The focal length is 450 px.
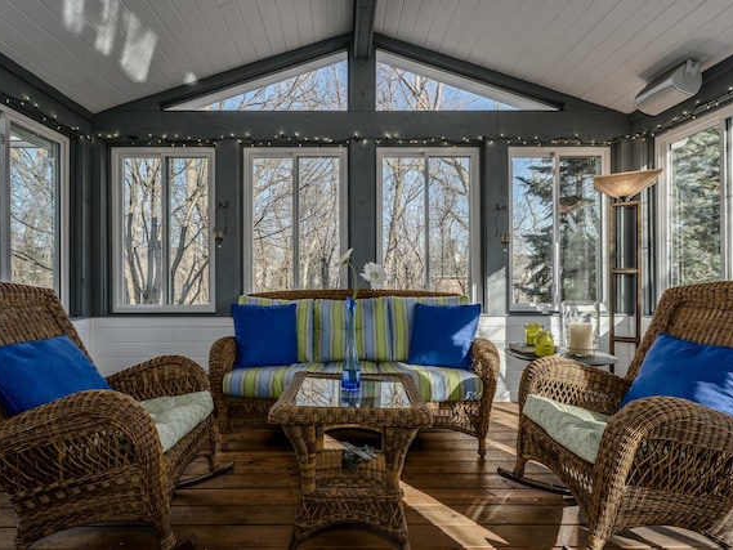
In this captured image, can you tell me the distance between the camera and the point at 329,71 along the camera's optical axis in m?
4.02

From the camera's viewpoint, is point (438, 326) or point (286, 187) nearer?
point (438, 326)

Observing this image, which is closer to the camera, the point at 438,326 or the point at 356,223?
the point at 438,326

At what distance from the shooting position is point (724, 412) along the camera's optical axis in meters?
1.72

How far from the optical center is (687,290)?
2309 mm

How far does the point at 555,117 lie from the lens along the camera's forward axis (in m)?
3.97

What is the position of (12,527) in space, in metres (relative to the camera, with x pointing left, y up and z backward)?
(1.52, -1.08, -1.89)

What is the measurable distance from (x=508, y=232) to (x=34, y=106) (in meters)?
3.74

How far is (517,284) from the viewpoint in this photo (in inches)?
158

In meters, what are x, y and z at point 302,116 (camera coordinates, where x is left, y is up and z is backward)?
(0.56, 1.38, -3.91)

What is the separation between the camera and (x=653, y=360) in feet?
6.88

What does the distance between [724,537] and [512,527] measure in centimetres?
75

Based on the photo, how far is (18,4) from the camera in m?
2.40

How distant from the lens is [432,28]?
12.0ft

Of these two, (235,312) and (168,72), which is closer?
(235,312)

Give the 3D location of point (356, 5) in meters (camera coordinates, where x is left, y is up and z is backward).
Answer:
(0.08, 1.93, -3.22)

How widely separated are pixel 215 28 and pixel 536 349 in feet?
10.2

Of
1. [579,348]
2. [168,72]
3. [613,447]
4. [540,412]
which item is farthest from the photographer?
[168,72]

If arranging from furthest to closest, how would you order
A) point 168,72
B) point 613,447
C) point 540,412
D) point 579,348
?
point 168,72, point 579,348, point 540,412, point 613,447

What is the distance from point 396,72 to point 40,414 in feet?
12.0

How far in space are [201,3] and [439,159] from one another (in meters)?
2.18

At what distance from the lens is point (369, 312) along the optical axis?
317 centimetres

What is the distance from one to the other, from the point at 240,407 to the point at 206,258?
1.69m
